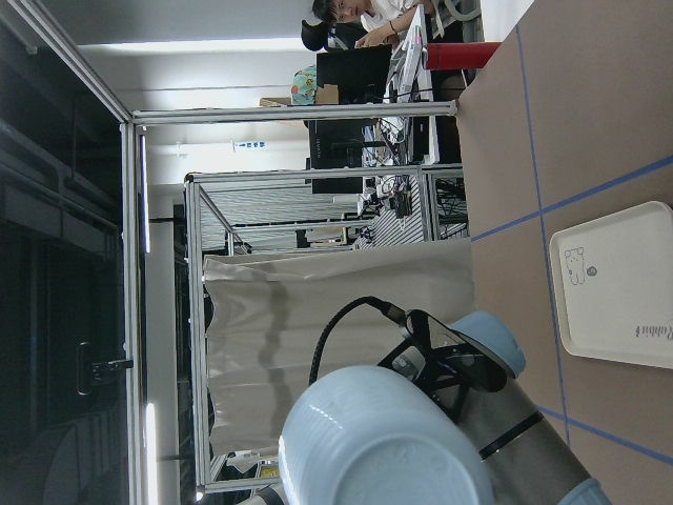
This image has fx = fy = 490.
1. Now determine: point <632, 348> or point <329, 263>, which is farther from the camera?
Point <329, 263>.
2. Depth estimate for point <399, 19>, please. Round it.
~2.31 m.
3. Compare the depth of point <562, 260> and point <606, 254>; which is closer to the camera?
Point <606, 254>.
